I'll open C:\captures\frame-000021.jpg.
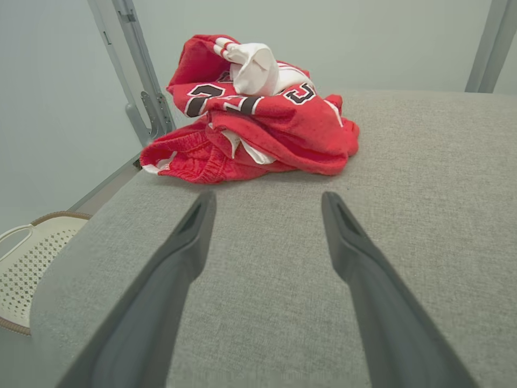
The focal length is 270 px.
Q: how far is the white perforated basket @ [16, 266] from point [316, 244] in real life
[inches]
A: 26.7 in
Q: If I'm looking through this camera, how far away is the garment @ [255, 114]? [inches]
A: 9.2 in
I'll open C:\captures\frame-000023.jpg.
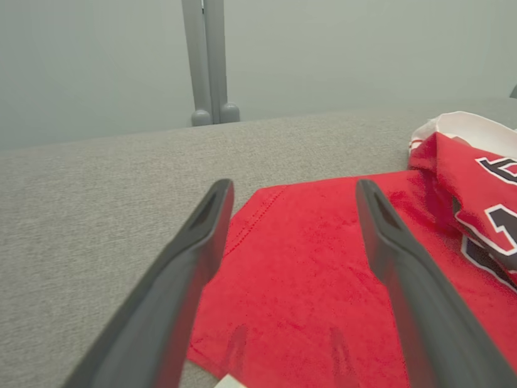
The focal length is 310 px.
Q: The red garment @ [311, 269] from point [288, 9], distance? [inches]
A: 22.0 in
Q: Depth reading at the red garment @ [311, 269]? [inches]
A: 7.1 in
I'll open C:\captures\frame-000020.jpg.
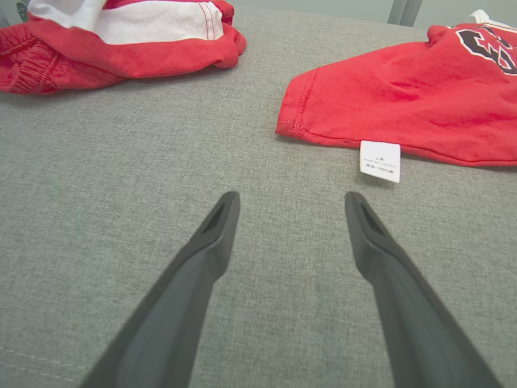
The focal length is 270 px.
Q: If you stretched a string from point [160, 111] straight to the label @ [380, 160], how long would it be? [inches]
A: 6.6 in
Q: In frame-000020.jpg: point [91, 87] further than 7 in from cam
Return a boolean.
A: true
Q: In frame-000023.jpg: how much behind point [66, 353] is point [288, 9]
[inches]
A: 16.1 in
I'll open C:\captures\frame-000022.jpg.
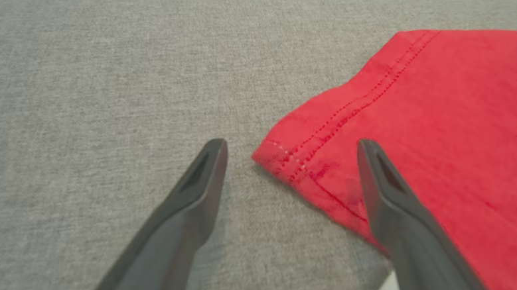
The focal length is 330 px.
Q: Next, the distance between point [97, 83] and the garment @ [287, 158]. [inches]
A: 3.9 in
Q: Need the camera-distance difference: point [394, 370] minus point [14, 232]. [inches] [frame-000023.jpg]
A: -2.8 in
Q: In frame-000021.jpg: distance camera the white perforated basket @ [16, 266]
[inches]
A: 21.8 in
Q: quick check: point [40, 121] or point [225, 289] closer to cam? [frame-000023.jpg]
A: point [225, 289]
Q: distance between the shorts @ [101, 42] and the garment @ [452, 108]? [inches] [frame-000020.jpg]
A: 10.8 in
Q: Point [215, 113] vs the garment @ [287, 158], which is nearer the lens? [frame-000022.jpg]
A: the garment @ [287, 158]
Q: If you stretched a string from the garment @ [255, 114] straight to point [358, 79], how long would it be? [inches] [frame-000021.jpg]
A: 24.3 in
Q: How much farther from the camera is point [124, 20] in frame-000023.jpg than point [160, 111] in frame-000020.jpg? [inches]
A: 11.5 in
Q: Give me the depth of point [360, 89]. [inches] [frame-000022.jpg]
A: 5.7 in
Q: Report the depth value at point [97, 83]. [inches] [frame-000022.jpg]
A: 6.0 in
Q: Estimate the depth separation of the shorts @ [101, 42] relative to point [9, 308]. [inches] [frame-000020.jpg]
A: 2.4 in
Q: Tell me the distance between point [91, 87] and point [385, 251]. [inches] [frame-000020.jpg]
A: 9.9 in
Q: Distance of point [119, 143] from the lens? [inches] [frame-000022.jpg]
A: 5.1 in
